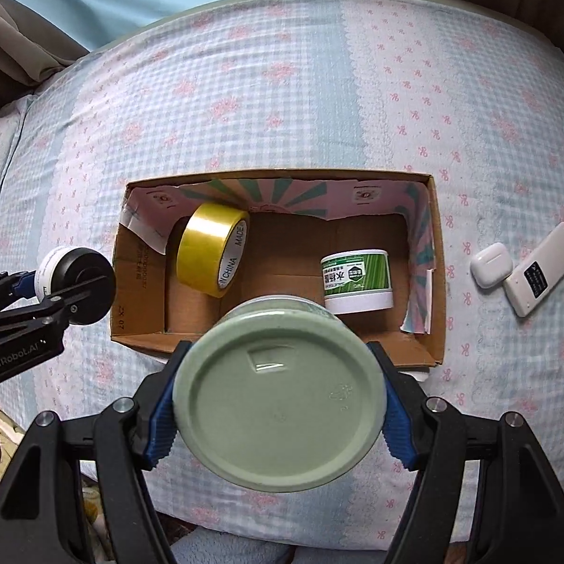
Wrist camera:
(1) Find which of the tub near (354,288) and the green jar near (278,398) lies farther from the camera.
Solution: tub
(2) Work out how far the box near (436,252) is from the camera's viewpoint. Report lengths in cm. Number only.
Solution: 21.5
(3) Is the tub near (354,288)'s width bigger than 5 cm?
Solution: Yes.
